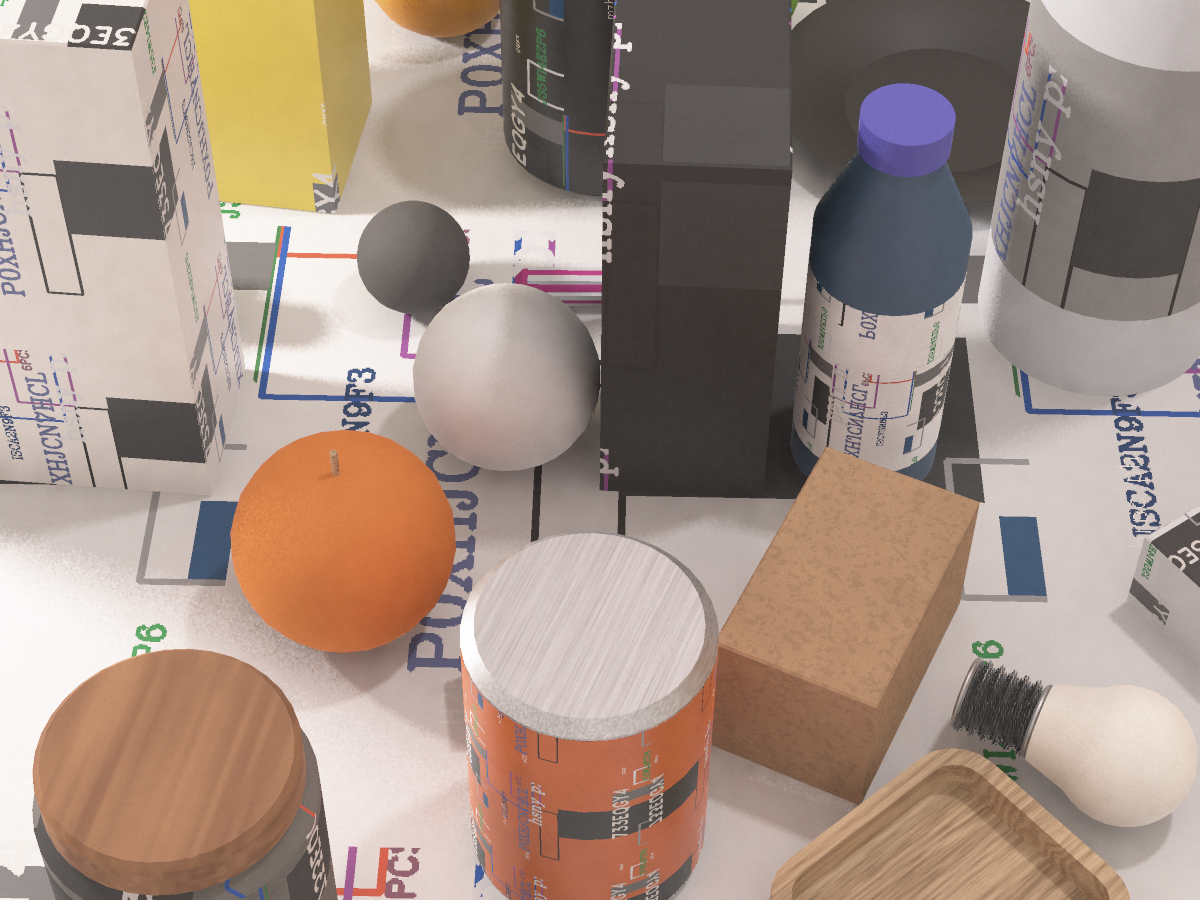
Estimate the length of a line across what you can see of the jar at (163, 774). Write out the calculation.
Real span ≈ 7.6 cm
Edge pixels: (32, 774), (318, 774)
Span in pixels = 318 - 32 = 286 px
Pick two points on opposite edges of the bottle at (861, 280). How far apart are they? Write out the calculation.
Real span ≈ 5.1 cm
Edge pixels: (807, 275), (962, 292)
Span in pixels = sqrt((962 - 807)^2 + (292 - 275)^2) = 156 px
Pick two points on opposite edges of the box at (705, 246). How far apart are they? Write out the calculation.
Real span ≈ 5.8 cm
Edge pixels: (602, 245), (784, 248)
Span in pixels = sqrt((784 - 602)^2 + (248 - 245)^2) = 182 px
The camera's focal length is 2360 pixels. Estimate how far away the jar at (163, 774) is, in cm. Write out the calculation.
Distance = focal length * real span / span in pixels = 2360 * 7.6 / 286 = 62.7 cm
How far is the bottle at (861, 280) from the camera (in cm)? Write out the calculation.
Distance = focal length * real span / span in pixels = 2360 * 5.1 / 156 = 77.2 cm
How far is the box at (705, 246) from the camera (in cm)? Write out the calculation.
Distance = focal length * real span / span in pixels = 2360 * 5.8 / 182 = 75.2 cm
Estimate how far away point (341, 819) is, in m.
0.76
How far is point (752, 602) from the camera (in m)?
0.74
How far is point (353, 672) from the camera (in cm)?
79.3
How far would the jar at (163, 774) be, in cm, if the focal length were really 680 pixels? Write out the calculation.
Distance = focal length * real span / span in pixels = 680 * 7.6 / 286 = 18.1 cm
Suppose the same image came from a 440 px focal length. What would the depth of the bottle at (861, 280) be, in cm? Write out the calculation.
Distance = focal length * real span / span in pixels = 440 * 5.1 / 156 = 14.4 cm
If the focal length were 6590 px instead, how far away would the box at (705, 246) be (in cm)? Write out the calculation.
Distance = focal length * real span / span in pixels = 6590 * 5.8 / 182 = 210.0 cm
